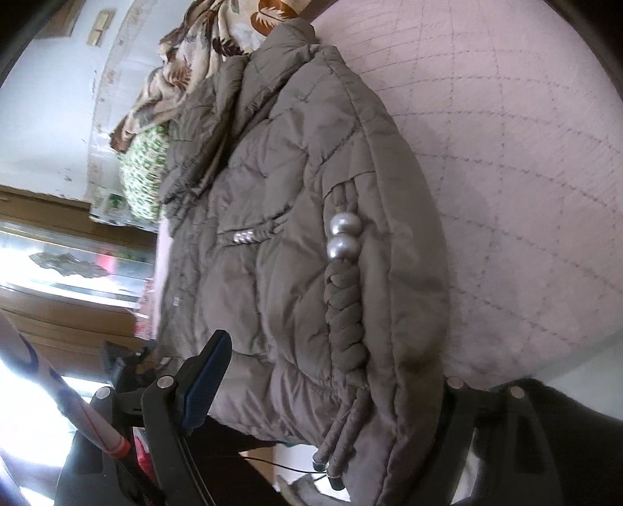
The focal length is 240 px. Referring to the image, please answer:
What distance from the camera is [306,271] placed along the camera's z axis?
0.112 meters

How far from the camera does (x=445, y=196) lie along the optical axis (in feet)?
0.353

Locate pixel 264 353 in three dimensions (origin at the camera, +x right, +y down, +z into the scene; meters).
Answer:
(-0.030, 0.058, 0.154)

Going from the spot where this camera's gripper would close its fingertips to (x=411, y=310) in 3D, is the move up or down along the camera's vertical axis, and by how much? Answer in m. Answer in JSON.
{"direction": "up", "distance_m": 0.022}

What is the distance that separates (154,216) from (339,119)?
3.398 feet

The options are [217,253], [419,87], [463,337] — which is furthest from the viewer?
[217,253]

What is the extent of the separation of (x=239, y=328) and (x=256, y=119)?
0.856 feet

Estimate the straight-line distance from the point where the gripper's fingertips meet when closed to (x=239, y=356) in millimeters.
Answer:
73

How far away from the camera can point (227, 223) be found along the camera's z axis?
0.707 feet

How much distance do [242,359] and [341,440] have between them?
0.106 m

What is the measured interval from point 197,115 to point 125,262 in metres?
1.222

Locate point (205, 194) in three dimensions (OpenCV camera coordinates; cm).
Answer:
(-16.2, -11.7, 34.1)

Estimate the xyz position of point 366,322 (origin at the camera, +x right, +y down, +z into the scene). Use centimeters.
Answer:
(2.2, 2.0, 8.6)

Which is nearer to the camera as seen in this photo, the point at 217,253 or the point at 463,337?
the point at 463,337

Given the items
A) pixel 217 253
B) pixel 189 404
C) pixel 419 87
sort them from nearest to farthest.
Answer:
pixel 189 404, pixel 419 87, pixel 217 253

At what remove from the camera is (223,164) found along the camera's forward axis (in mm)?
307

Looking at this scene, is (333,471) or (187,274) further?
(187,274)

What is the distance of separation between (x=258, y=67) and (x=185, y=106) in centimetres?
15.3

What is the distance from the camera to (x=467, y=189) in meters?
0.098

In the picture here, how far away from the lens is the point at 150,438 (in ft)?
0.138

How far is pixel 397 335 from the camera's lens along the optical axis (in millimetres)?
77

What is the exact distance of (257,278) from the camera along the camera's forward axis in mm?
168

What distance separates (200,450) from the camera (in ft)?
1.087

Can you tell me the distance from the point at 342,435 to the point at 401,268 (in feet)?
0.228

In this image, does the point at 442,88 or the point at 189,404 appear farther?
the point at 442,88

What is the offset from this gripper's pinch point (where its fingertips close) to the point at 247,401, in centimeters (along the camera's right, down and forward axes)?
(-4.4, 5.6, 1.5)

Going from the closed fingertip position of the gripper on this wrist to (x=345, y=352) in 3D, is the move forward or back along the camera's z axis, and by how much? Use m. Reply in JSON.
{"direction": "back", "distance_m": 0.043}
